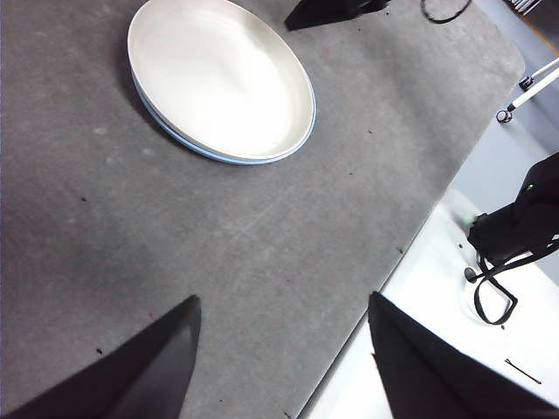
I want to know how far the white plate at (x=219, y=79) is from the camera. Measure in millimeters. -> Roughly 441 millimeters.
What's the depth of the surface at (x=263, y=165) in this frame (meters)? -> That's 0.427 meters.
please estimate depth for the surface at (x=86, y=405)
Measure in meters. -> The depth is 0.069 meters.
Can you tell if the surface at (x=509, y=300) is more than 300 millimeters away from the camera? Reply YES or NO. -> YES
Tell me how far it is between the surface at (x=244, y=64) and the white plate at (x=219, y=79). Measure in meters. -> Roughly 0.044 meters in a straight line.
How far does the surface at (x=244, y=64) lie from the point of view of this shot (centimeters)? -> Maybe 46.6 centimeters.
